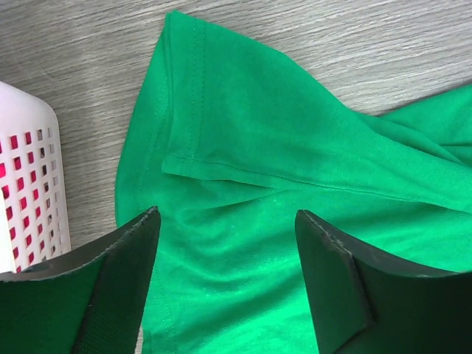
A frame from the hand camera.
For someone facing the lens head-on, which arm, right or left, would have to reach across their body to touch the white basket at (33, 212)? -> Left
If the white basket at (33, 212) were knocked straight sideways toward the farther of the photo's left and right edges, which edge would it head for, right or left? -> Right
